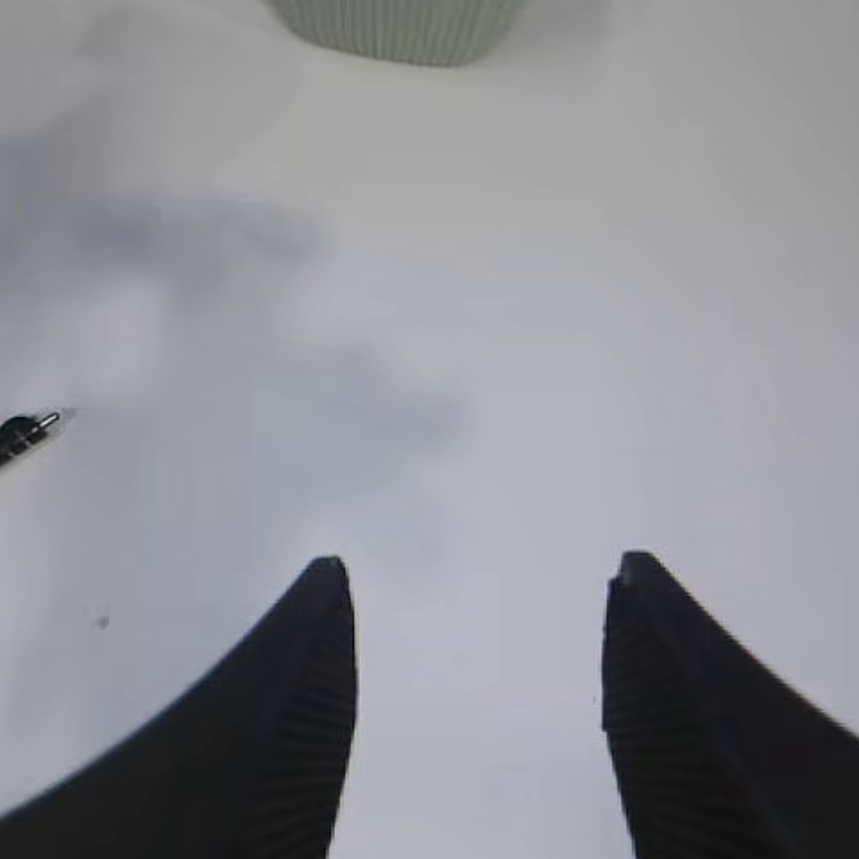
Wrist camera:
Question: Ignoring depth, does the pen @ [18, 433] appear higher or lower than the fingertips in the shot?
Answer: Higher

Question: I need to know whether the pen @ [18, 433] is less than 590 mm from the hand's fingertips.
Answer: Yes

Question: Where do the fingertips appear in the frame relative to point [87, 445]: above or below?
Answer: Below

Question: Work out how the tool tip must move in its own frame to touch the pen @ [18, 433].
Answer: 200 mm left, 106 mm down, 259 mm forward

